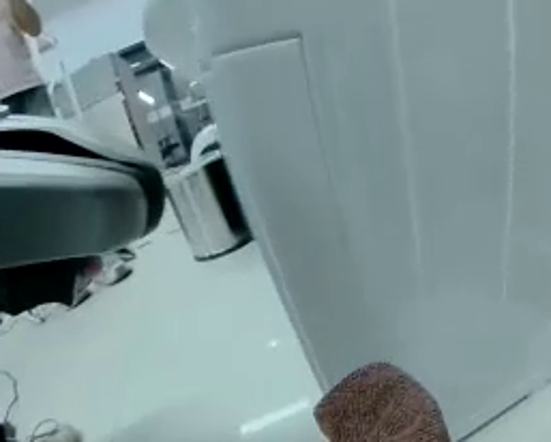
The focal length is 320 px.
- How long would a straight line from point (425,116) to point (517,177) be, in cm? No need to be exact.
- 9cm
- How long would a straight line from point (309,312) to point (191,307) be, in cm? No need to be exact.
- 76cm
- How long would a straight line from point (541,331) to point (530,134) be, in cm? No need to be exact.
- 21cm
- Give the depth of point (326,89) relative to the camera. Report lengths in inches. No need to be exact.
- 7in
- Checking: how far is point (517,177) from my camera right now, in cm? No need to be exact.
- 20cm
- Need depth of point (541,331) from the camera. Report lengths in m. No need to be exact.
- 0.25m
